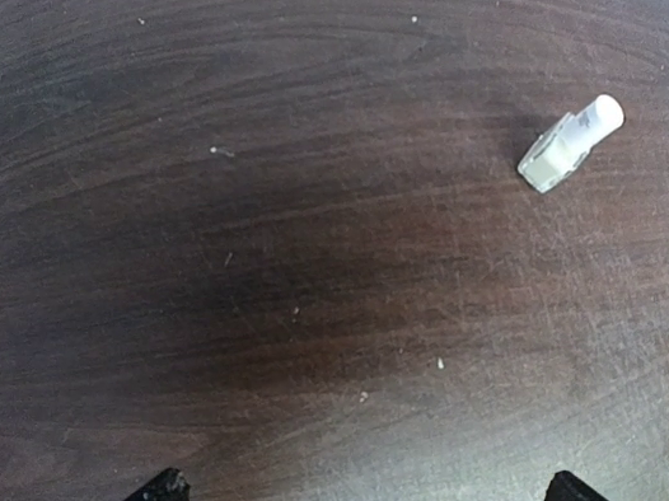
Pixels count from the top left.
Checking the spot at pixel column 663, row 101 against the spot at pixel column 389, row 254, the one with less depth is the spot at pixel column 389, row 254.
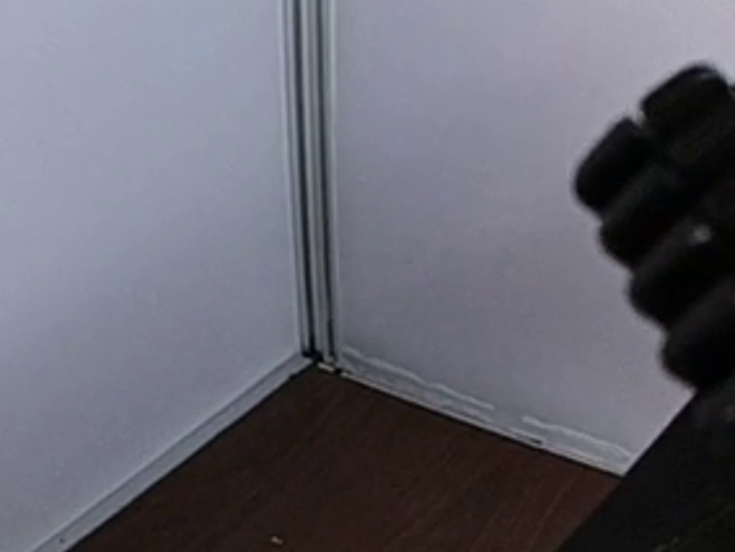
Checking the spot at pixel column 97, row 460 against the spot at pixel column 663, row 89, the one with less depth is the spot at pixel column 663, row 89.
